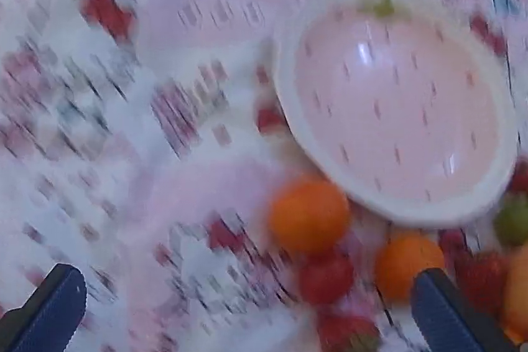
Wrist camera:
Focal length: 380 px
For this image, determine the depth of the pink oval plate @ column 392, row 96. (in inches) About 10.7 inches from the camera.
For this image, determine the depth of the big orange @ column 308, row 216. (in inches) About 7.5 inches from the camera.
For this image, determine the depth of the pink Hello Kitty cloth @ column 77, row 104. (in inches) About 8.9 inches from the camera.
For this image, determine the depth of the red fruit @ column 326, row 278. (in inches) About 7.6 inches from the camera.
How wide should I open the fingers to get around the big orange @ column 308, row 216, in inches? Around 1.7 inches, I'd say.
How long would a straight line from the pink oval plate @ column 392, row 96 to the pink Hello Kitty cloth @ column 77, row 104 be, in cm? Roughly 22.3 centimeters.
